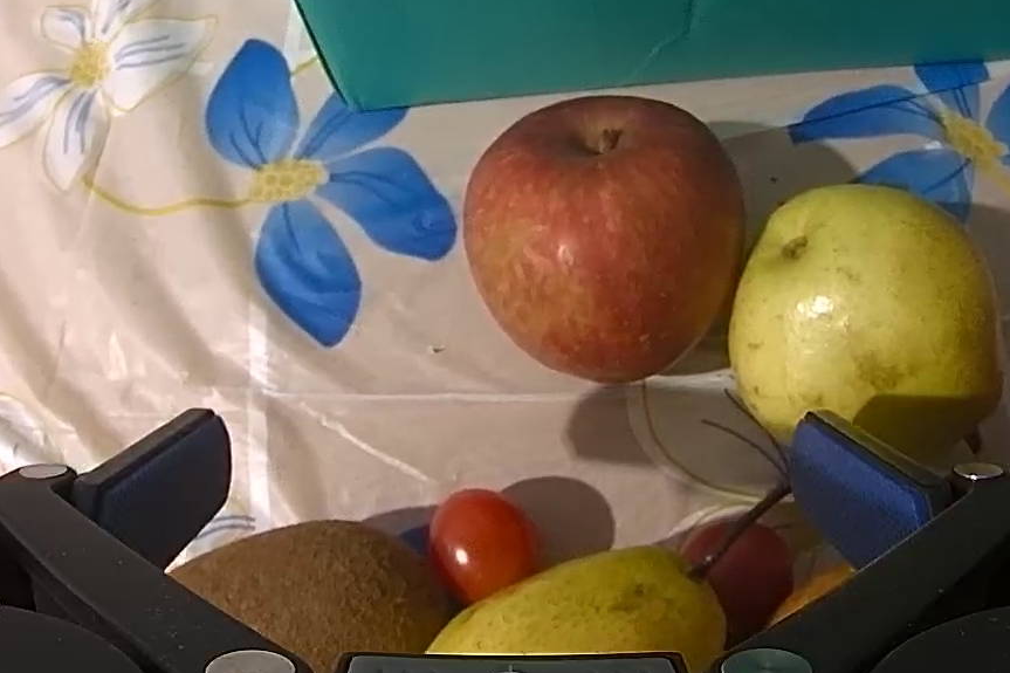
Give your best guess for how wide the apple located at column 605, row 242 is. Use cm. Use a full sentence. The width of the apple located at column 605, row 242 is 6.2 cm.
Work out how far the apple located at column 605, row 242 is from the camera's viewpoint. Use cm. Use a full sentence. The estimated depth of the apple located at column 605, row 242 from the camera is 17.2 cm.
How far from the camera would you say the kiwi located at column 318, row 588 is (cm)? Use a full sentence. Along the camera's viewing axis, the kiwi located at column 318, row 588 is 16.5 cm out.
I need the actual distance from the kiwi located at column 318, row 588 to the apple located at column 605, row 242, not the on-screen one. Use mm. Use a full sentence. The kiwi located at column 318, row 588 and the apple located at column 605, row 242 sit about 92 mm from each other.
